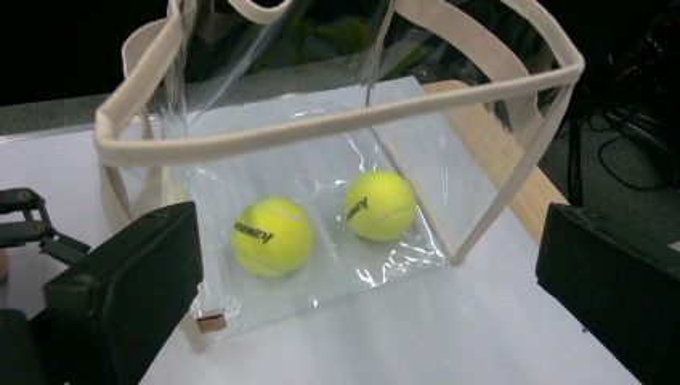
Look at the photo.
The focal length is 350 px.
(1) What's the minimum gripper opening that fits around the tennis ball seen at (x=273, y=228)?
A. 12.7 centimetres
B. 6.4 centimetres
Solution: B. 6.4 centimetres
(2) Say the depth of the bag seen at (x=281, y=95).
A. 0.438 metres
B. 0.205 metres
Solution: A. 0.438 metres
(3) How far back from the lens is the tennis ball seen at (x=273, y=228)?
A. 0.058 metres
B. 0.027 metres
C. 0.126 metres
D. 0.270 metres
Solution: D. 0.270 metres
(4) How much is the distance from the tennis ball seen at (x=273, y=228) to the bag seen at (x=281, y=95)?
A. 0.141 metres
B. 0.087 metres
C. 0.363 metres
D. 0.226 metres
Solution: D. 0.226 metres
